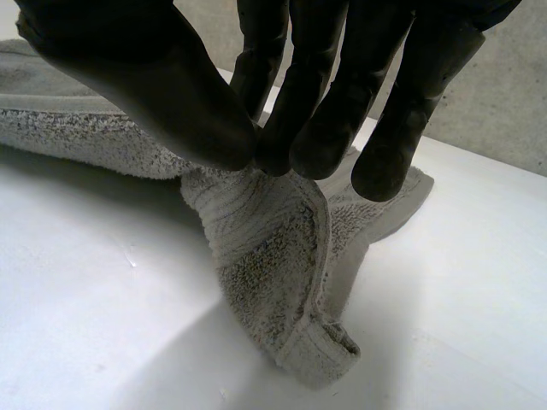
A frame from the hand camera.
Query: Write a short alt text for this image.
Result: A black robotic hand at a crumpled grey towel on a white surface.
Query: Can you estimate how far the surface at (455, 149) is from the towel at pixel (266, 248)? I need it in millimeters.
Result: roughly 575 mm
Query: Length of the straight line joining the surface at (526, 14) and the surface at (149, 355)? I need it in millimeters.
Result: roughly 693 mm
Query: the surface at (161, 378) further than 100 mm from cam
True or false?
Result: true
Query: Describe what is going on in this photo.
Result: A black robotic hand reaches in from the top of the view, with its fingers and thumb close to a grey towel. The towel lies crumpled on a smooth white surface, with part of it bunched up below the fingertips. A plain grey wall that looks like concrete is behind it.
